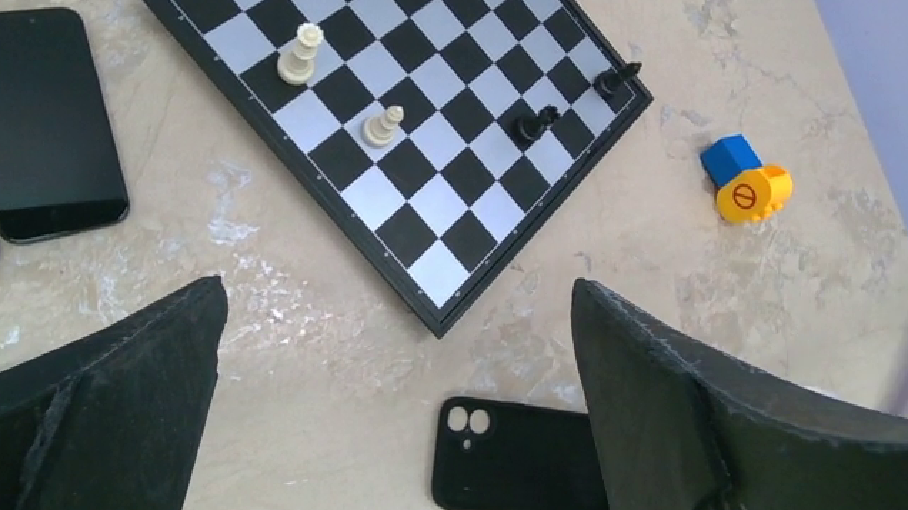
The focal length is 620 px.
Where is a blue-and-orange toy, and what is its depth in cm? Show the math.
Location: (751, 182)
Edge pixels: (735, 135), (763, 219)
Apparent size = sqrt((763 - 735)^2 + (219 - 135)^2) = 89 px
Real size ≈ 8.4 cm
Distance from the camera = focal length * real size / apparent size = 620 * 8.4 / 89 = 58.5 cm
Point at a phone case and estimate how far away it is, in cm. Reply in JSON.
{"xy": [516, 467], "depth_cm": 44.1}
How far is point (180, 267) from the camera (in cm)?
38.9
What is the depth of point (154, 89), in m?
0.41
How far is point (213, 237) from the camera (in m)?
0.40
